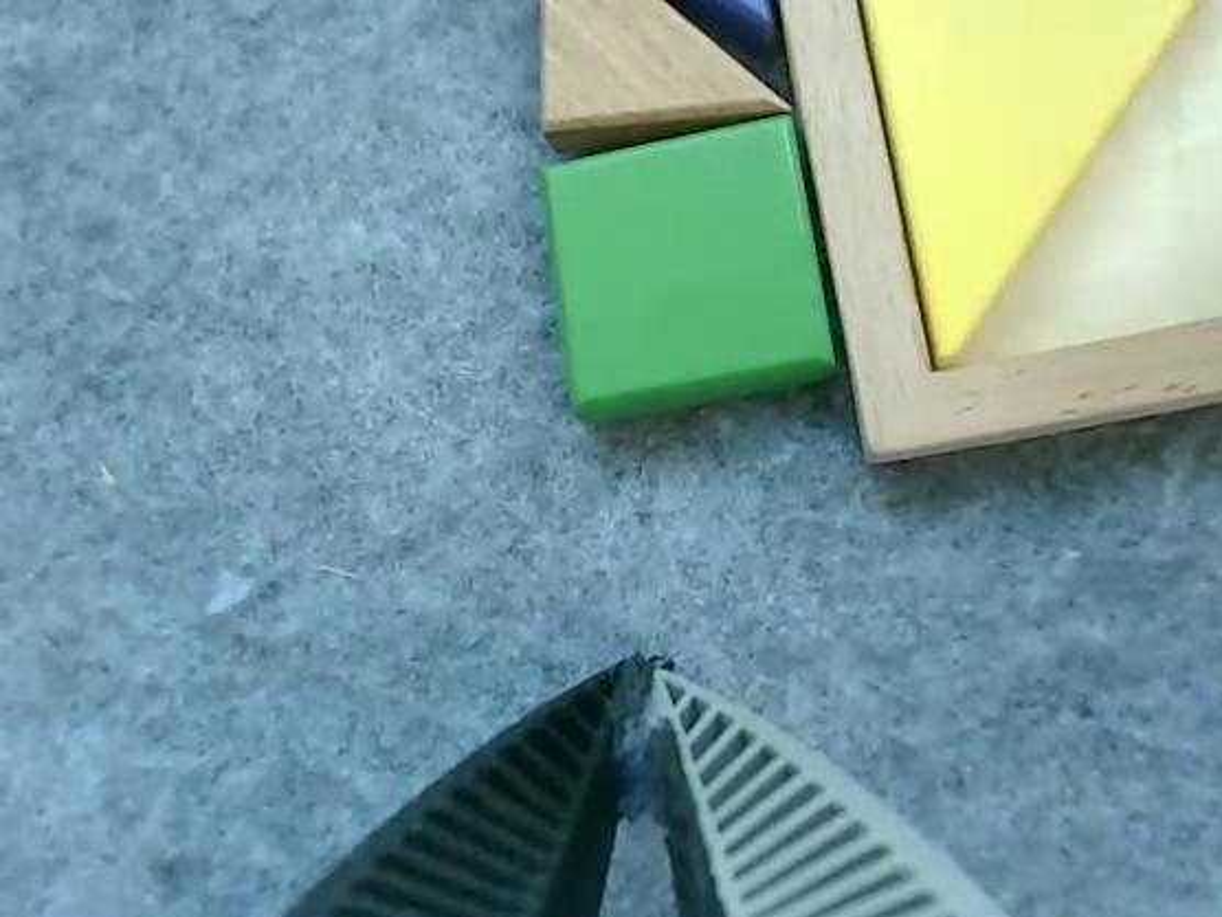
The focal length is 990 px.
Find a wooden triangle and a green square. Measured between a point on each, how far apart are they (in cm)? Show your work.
Wooden triangle: pixel (638, 67), depth: about 13.2 cm
Green square: pixel (684, 264), depth: about 12.9 cm
Difference across the image: about 2.8 cm
Depth difference = 13.2 - 12.9 = 0.3 cm
Total distance = sqrt(difference across the image^2 + depth difference^2) = sqrt(2.8^2 + 0.3^2) = 2.8 cm
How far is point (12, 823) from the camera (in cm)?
14.3
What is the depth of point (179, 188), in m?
0.15
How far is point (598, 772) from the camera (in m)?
0.11
